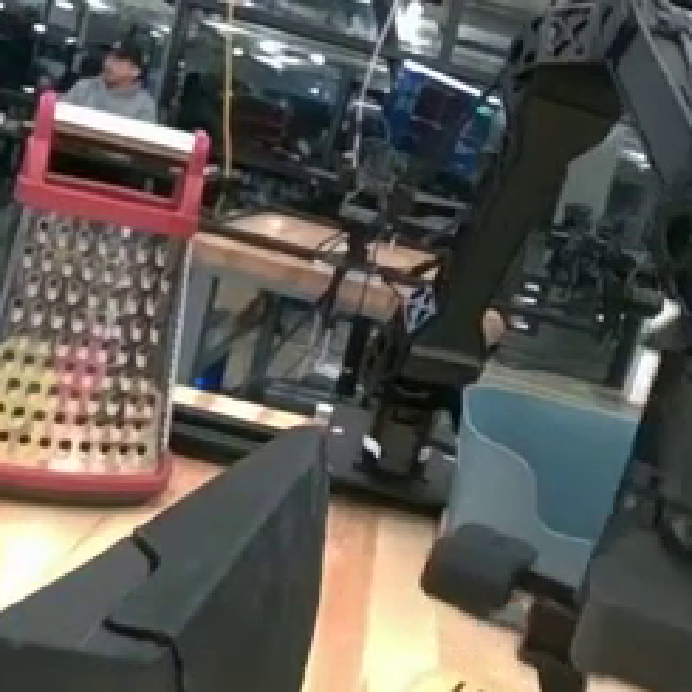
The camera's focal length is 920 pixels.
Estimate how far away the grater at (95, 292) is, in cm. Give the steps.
Real span ≈ 25.2 cm
Opposite edges: (43, 495), (139, 123)
Span in pixels = √((139 - 43)² + (495 - 123)²) = 384 px
Distance = focal length · real span / span in pixels = 920 · 25.2 / 384 = 60.4 cm
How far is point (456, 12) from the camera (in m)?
4.682
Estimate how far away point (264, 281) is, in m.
2.020
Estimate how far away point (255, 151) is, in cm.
458.9
